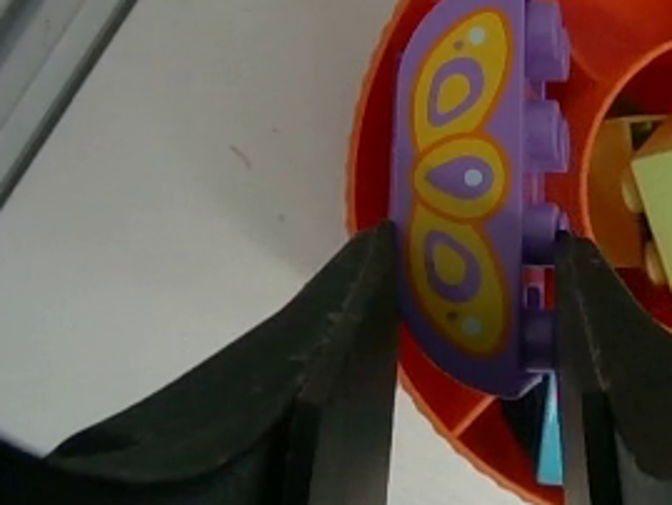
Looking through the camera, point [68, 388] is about 30.1 cm away.
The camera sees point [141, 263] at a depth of 29.8 cm.
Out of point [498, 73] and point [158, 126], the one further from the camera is point [158, 126].
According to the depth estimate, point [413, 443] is 29.9 cm from the camera.
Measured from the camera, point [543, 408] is 20.6 cm away.
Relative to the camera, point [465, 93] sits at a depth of 13.7 cm.
